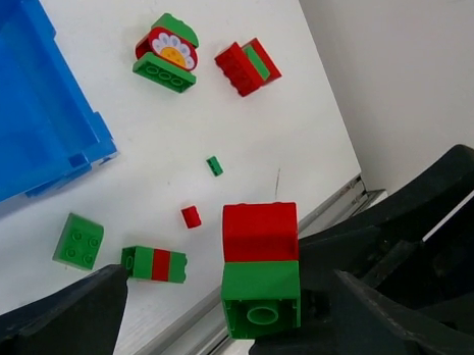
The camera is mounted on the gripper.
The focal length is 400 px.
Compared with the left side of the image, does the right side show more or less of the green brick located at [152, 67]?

Less.

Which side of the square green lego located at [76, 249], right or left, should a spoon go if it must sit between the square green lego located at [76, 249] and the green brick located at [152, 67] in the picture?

Right.

